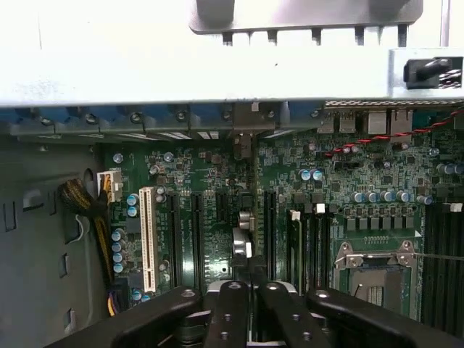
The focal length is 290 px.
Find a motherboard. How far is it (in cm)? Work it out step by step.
Position in the image: (330, 204)
Endpoints: (111, 211), (425, 214)
Size in the image = √((425 − 111)² + (214 − 211)²) = 314 px
Real size ≈ 27.5 cm
Depth = focal length × real size ÷ size in the image = 290 × 27.5 ÷ 314 = 25.4 cm
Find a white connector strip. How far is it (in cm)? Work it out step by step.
Position in the image: (146, 192)
Endpoints: (146, 187), (152, 290)
Size in the image = √((152 − 146)² + (290 − 187)²) = 103 px
Real size ≈ 8.6 cm
Depth = focal length × real size ÷ size in the image = 290 × 8.6 ÷ 103 = 24.2 cm
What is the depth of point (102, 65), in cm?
8.6
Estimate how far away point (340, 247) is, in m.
0.250
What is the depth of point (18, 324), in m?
0.142
